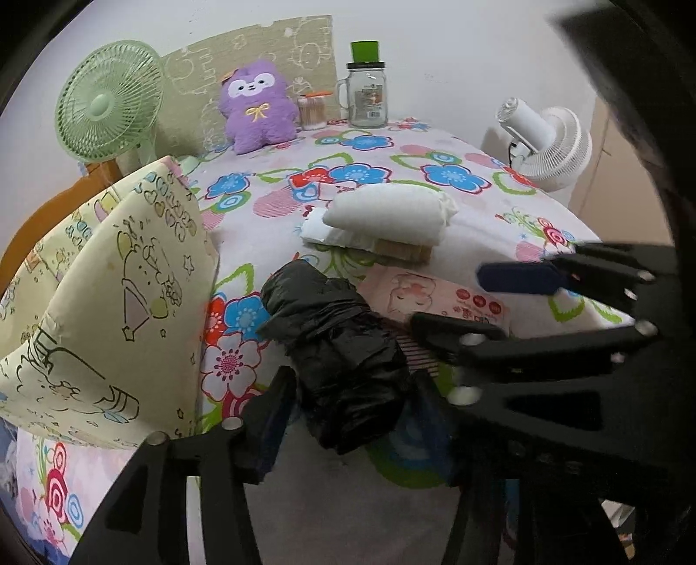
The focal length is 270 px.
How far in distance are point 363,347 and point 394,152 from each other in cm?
32.5

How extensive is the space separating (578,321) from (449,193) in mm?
175

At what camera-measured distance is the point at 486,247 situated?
0.611ft

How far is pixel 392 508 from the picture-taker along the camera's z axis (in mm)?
88

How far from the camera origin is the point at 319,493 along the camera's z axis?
0.094m

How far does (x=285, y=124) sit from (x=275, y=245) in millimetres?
342

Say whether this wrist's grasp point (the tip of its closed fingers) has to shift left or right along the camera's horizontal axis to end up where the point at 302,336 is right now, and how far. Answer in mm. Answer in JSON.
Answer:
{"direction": "left", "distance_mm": 19}

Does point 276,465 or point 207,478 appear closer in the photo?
point 207,478

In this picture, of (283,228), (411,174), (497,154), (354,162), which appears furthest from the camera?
(497,154)

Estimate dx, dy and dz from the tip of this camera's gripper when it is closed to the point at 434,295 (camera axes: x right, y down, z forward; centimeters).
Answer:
(4.8, -4.0, 1.9)

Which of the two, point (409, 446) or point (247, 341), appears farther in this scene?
point (247, 341)

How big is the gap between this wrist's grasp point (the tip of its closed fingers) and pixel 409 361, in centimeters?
3.1

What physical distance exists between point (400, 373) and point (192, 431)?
0.105 meters

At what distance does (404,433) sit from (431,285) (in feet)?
0.282

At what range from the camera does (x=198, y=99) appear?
0.385m

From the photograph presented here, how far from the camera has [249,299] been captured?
169 millimetres

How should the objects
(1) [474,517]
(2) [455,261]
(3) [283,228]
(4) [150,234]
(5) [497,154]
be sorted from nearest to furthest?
(1) [474,517], (4) [150,234], (2) [455,261], (3) [283,228], (5) [497,154]

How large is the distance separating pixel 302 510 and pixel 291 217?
22.1 centimetres

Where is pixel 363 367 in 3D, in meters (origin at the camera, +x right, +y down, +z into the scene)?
(0.005, 0.024, 0.097)

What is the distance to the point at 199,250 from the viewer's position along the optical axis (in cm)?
15.9

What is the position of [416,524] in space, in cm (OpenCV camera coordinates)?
(2.8, 9.3, 8.2)

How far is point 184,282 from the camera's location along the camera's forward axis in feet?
0.431

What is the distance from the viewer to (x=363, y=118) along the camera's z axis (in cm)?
42.0

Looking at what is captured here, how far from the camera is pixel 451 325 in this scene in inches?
4.24

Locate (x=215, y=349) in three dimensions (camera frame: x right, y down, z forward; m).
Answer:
(-0.082, 0.028, 0.146)

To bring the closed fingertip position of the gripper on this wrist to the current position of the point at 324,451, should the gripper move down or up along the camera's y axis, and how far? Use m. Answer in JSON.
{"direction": "down", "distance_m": 0.032}

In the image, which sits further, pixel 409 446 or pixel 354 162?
pixel 354 162
